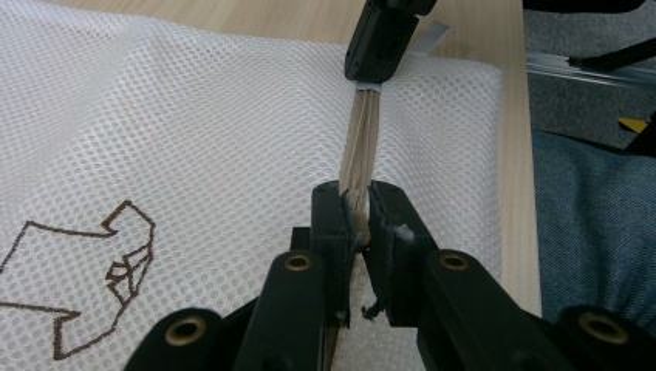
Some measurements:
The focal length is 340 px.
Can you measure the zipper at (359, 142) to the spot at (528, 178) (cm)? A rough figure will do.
9
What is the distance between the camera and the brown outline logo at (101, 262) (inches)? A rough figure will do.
6
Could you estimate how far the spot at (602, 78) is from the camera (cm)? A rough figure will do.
118
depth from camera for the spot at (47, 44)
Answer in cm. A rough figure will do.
21
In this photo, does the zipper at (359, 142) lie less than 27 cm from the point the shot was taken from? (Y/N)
Y
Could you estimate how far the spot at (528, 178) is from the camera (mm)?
166
